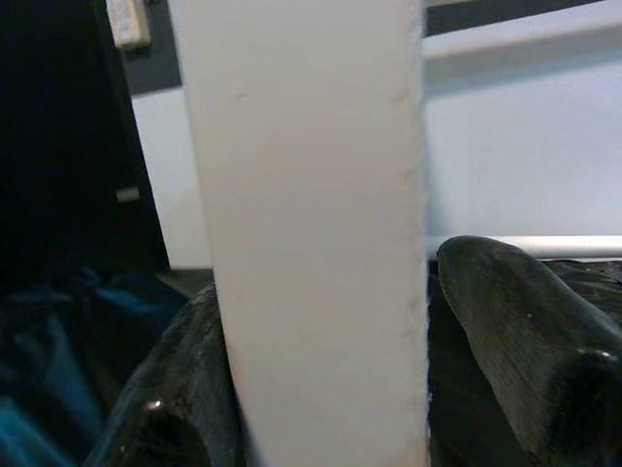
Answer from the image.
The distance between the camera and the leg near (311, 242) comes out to 0.062 m.
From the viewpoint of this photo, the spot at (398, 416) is 0.067 m away.
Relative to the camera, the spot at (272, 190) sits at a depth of 0.061 m.
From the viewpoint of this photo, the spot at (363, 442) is 0.069 m away.
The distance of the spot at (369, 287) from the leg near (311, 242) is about 0.012 m.
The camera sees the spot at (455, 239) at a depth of 0.094 m.
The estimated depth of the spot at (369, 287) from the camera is 0.062 m.
